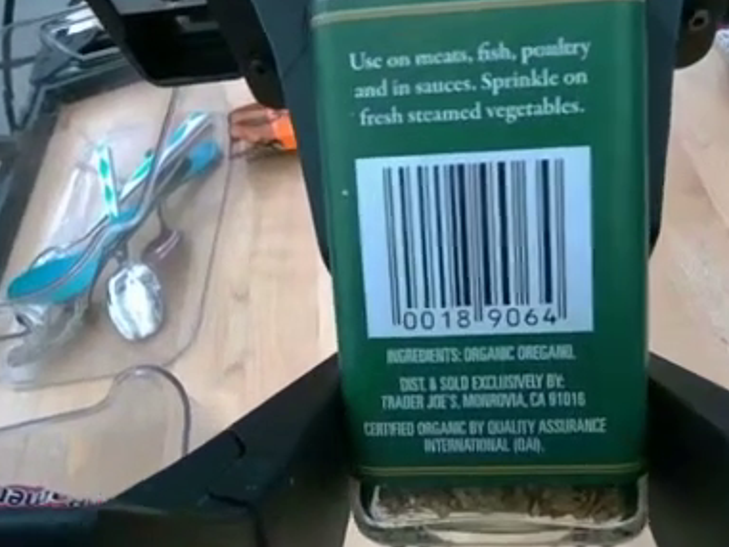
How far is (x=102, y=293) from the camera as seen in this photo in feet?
1.380

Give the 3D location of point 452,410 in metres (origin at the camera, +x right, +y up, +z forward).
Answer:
(0.012, -0.018, 0.083)

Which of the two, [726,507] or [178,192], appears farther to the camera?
[178,192]

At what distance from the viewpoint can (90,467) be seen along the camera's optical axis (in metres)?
0.370

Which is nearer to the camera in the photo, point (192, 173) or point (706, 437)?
point (706, 437)

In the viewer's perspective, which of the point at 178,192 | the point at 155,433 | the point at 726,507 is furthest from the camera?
the point at 178,192

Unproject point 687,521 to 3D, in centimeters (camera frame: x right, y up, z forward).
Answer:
(4.2, -3.2, 7.7)

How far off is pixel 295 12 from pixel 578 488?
0.297 feet

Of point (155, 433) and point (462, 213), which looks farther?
point (155, 433)

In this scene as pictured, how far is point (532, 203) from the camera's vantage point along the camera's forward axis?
77mm

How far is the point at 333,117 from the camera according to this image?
8.1 cm

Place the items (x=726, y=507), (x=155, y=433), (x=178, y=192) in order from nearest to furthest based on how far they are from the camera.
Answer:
1. (x=726, y=507)
2. (x=155, y=433)
3. (x=178, y=192)

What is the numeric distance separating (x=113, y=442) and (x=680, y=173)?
36.3 cm

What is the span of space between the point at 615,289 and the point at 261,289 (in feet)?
1.101

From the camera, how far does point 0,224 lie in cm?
50.9

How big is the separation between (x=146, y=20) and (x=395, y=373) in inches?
4.72

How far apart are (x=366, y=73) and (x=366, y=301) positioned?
30 millimetres

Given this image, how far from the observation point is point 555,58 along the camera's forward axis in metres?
0.073

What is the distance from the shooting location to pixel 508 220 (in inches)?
3.06

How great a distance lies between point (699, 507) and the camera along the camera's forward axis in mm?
74

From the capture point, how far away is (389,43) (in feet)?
0.253

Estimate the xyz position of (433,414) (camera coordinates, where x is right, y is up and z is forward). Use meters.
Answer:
(0.009, -0.019, 0.083)

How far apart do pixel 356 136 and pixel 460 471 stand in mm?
47
